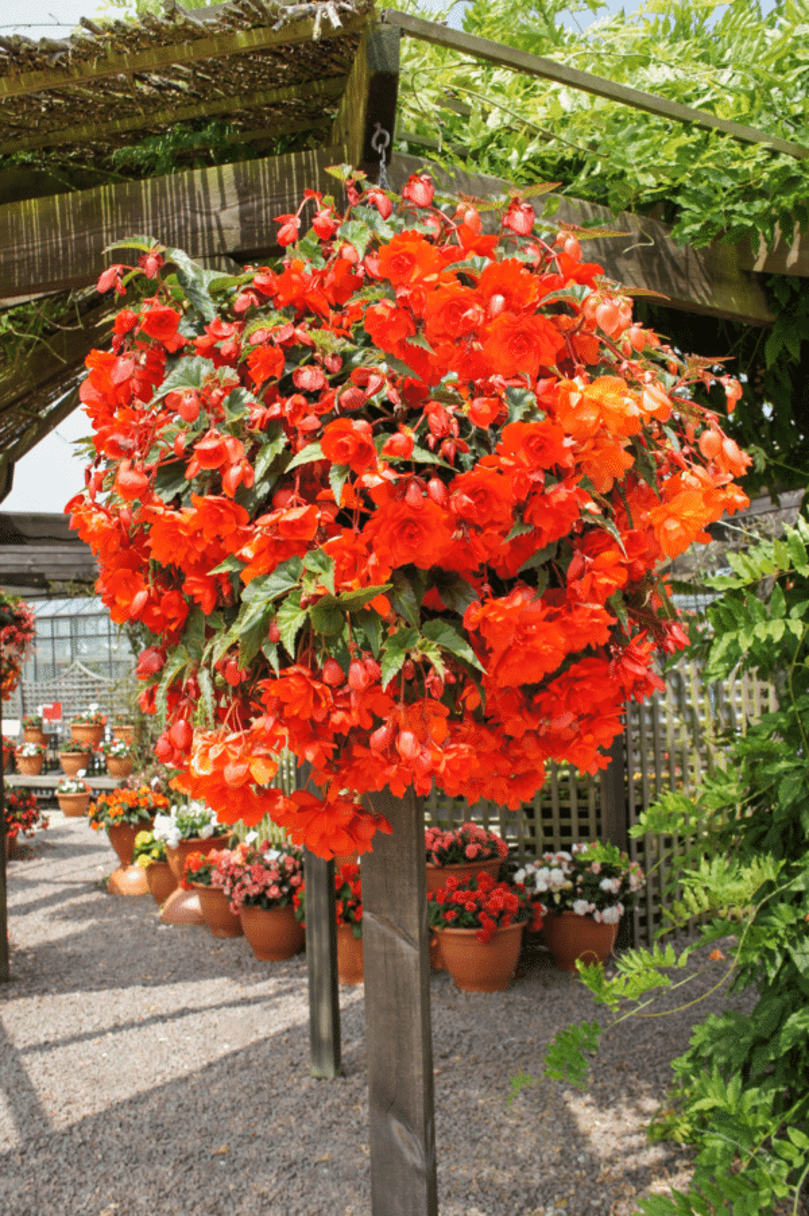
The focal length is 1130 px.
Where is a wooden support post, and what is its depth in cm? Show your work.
Location: (618, 818)
Edge pixels: (615, 738), (623, 948)
Size in pixels = sqrt((623 - 615)^2 + (948 - 738)^2) = 210 px
Real size: about 81.4 cm
Depth = focal length * real size / size in pixels = 1130 * 81.4 / 210 = 438.0 cm
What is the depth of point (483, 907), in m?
3.843
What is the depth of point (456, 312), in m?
1.612
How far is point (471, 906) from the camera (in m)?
3.846
